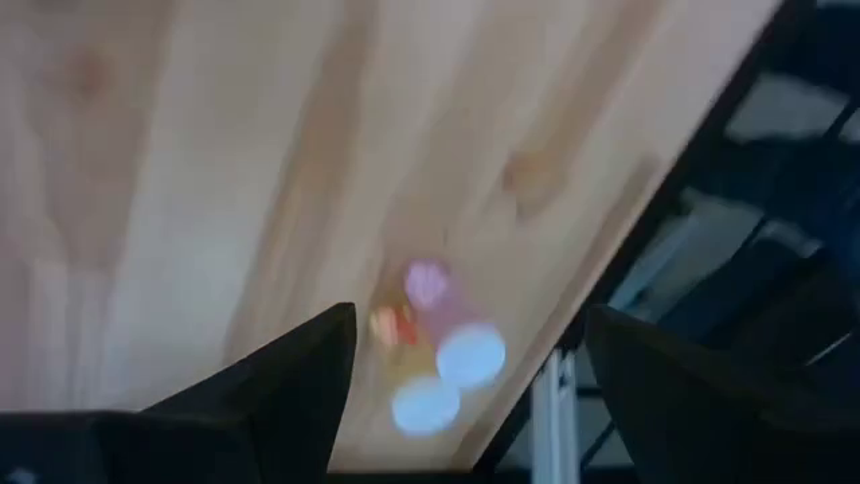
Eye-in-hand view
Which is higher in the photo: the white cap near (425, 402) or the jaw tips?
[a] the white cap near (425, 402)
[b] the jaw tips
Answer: [b]
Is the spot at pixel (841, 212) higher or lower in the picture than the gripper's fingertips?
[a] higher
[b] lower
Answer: [a]
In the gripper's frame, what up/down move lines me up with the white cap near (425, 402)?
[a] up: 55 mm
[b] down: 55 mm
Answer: [b]
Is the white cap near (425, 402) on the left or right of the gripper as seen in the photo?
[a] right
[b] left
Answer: [b]
